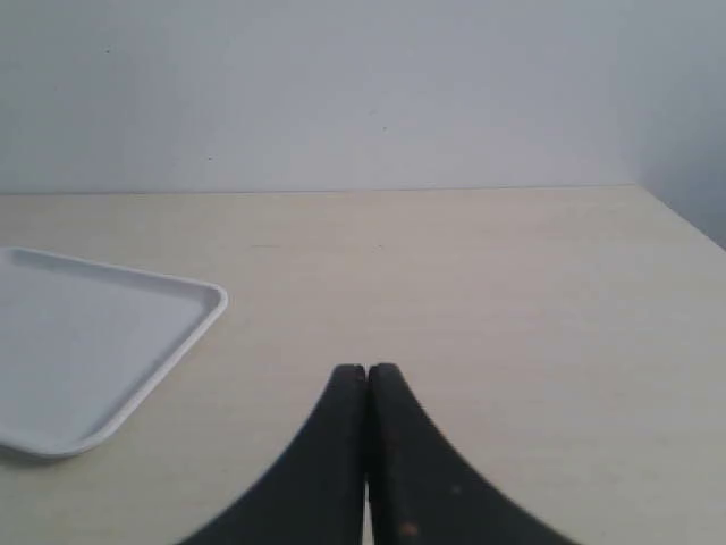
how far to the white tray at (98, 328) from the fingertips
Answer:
Estimated at 389 mm.
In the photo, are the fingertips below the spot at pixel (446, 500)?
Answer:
No.
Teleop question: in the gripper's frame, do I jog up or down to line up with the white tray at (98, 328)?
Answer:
Go down.
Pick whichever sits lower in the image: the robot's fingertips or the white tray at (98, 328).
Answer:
In the image, the robot's fingertips appear lower than the white tray at (98, 328).
